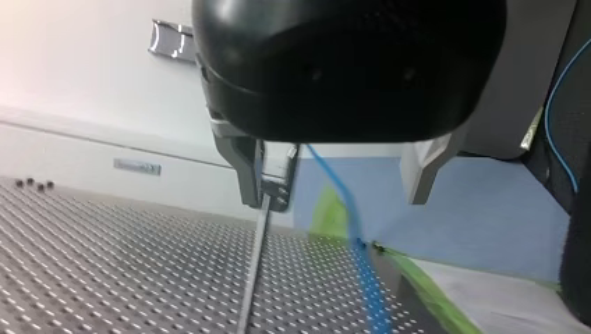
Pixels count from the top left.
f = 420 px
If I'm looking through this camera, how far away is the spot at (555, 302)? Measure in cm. From the lens, the spot at (555, 302) is about 67.3 centimetres away.
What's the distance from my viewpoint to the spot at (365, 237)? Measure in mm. The spot at (365, 237) lies at roughly 932 millimetres from the camera.
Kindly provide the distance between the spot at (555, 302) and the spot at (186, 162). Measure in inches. The actual distance between the spot at (555, 302) and the spot at (186, 162) is close to 34.9 inches.
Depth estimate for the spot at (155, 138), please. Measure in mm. The spot at (155, 138) appears at a camera distance of 1266 millimetres.
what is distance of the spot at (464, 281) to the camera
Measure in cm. Looking through the camera, the spot at (464, 281) is about 64.3 centimetres away.
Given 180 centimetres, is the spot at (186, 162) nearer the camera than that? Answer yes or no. yes
